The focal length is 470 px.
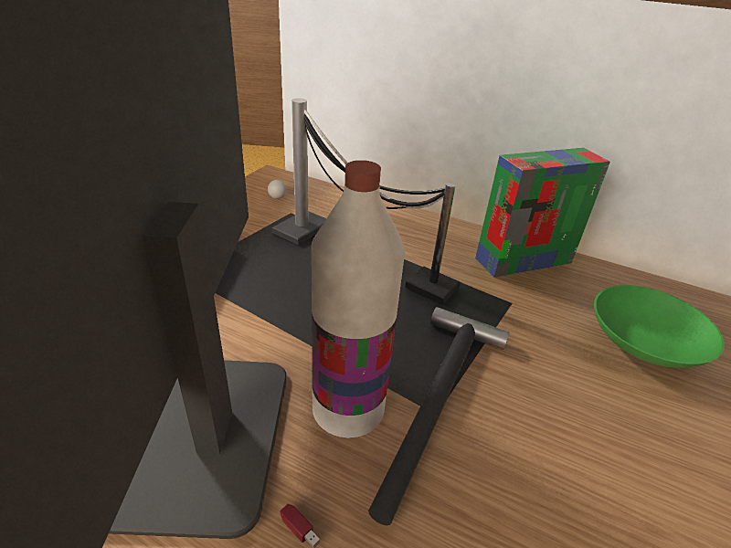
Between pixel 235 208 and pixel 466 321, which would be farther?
pixel 466 321

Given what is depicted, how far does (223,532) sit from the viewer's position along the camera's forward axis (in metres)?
0.440

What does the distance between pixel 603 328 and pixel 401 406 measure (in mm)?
322

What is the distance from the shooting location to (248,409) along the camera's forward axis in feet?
1.817

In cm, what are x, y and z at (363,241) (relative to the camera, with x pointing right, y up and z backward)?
(-0.2, 2.8, -40.4)

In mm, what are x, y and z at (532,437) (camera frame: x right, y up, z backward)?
(197, -193, -559)

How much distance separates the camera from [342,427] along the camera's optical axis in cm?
53.3

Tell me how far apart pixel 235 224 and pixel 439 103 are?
1.850 feet

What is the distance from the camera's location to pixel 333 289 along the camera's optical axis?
0.425 m

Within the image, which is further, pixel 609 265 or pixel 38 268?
pixel 609 265

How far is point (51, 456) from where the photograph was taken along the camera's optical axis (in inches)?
10.12

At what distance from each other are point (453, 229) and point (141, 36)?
708 millimetres

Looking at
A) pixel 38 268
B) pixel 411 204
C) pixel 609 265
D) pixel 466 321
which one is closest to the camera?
pixel 38 268

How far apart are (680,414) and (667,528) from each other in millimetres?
173

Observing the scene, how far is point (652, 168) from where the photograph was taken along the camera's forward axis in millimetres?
859

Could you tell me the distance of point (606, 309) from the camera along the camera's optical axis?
29.08 inches

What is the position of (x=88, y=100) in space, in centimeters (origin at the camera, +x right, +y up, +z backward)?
(-16.0, 10.0, -27.2)

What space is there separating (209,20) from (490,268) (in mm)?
571

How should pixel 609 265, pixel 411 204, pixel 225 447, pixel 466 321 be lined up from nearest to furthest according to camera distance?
pixel 225 447
pixel 466 321
pixel 411 204
pixel 609 265

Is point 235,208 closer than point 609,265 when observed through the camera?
Yes

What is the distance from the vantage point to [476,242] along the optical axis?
916 mm

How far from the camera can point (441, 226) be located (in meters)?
0.711

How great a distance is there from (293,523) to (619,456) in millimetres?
375
